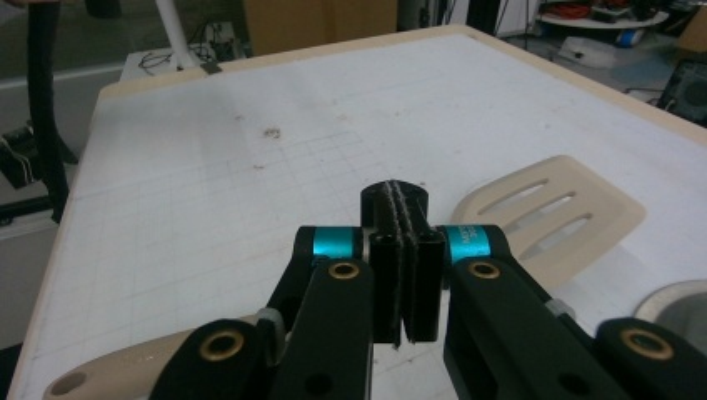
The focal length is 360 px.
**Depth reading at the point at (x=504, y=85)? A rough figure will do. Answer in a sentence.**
That's 412mm.

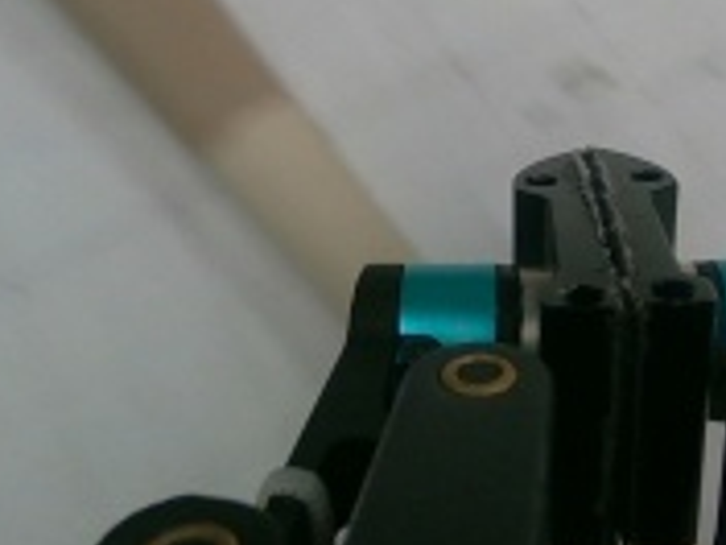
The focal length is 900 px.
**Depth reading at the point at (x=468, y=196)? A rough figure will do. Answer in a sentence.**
That's 129mm.

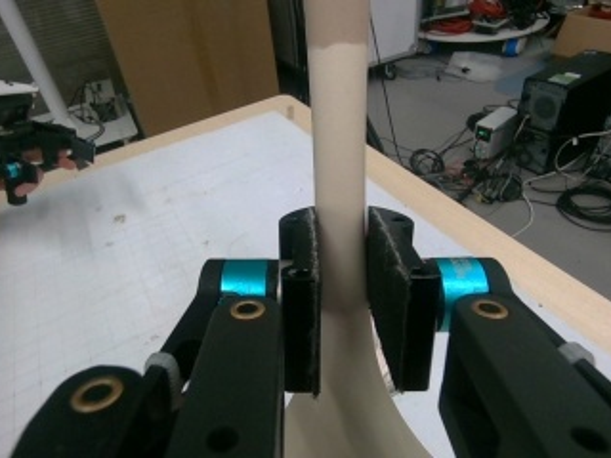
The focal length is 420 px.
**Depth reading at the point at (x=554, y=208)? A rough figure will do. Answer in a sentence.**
That's 1496mm.

